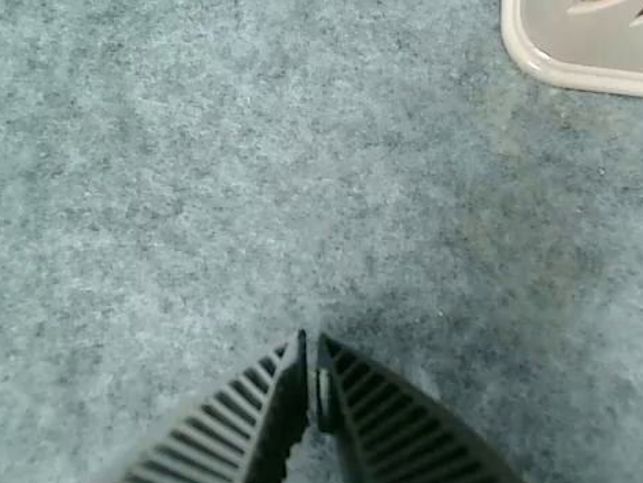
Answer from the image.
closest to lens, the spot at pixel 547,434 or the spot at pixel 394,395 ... the spot at pixel 394,395
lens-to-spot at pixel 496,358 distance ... 156 millimeters
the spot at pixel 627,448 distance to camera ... 153 millimeters
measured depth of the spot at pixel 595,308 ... 159 millimeters
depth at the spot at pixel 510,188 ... 164 millimeters
